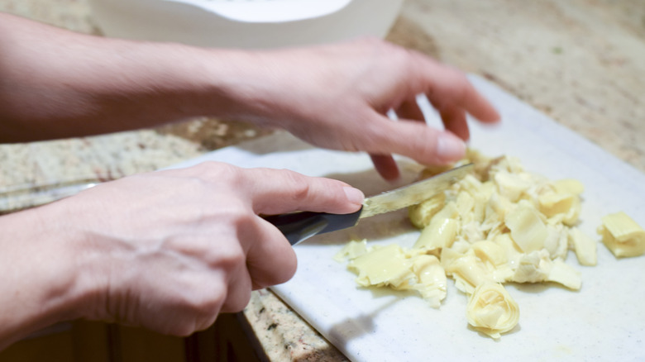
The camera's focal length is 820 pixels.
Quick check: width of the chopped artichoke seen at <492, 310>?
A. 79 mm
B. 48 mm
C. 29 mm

C

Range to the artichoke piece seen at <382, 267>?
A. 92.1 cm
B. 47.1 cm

B

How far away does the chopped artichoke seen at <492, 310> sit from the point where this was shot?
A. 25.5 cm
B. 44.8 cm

B

